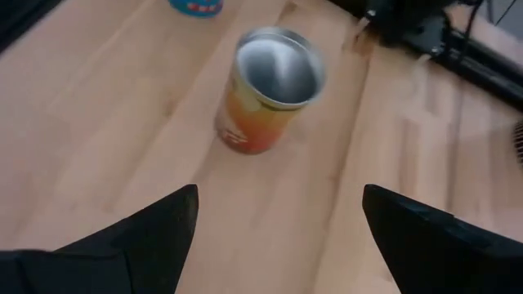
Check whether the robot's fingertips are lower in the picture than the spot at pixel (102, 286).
No.
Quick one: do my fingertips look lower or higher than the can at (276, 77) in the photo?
Lower.
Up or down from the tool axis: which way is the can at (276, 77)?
Up.
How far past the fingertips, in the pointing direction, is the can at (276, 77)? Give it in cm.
About 9.6 cm.
